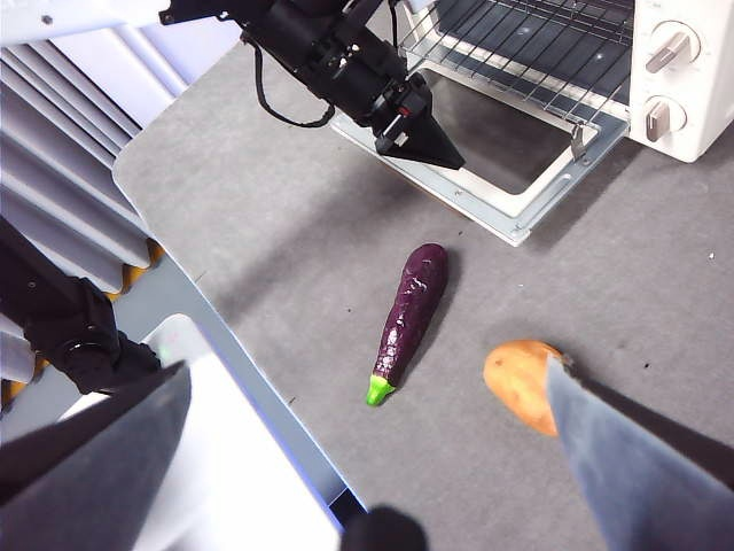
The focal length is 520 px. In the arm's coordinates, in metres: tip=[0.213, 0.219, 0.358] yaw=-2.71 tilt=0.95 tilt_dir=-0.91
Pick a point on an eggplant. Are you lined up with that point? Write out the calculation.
Eggplant: at (412, 300)
Spot straight below the gripper: (499, 520)
Error right in the image ≈ -0.057 m
Error up in the image ≈ 0.186 m
Image right, in the arm's axes = (cos(yaw), sin(yaw)) = (cos(-2.71), sin(-2.71)) = (-0.908, -0.418)
Image up, in the arm's axes = (-sin(yaw), cos(yaw)) = (0.418, -0.908)
Move = error right × image right + error up × image up = -0.057 × (-0.908, -0.418) + 0.186 × (0.418, -0.908) = (0.130, -0.145) m
Target = tip + move = (0.213, 0.219) + (0.130, -0.145) = (0.343, 0.074) m
Length of the move = √(0.130² + (-0.145)²) = 0.195 m
Lined up (within 0.02 m)? 0.195 ≥ 0.02, so no
